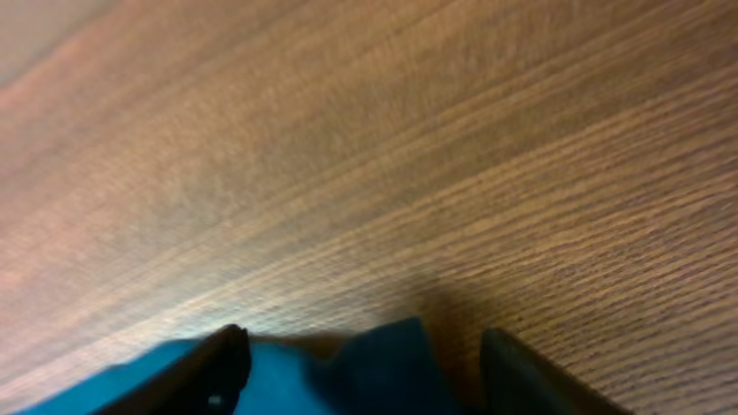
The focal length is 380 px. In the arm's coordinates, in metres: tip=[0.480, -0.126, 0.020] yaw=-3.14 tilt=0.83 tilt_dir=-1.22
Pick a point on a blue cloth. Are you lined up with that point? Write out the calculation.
Blue cloth: pixel (381, 378)
Spot straight below the gripper: (395, 342)
Offset right in the image ≈ -0.005 m
Offset up in the image ≈ -0.010 m
Image right, in the arm's axes = (cos(yaw), sin(yaw)) = (cos(-3.14), sin(-3.14)) = (-1.000, -0.002)
Image up, in the arm's axes = (-sin(yaw), cos(yaw)) = (0.002, -1.000)
Move = offset right × image right + offset up × image up = -0.005 × (-1.000, -0.002) + (-0.010) × (0.002, -1.000) = (0.005, 0.010) m
New position = tip + move = (0.480, -0.126) + (0.005, 0.010) = (0.485, -0.116) m
Length of the move = √(0.005² + 0.010²) = 0.011 m
Lined up (within 0.02 m)? 0.011 < 0.02, so yes
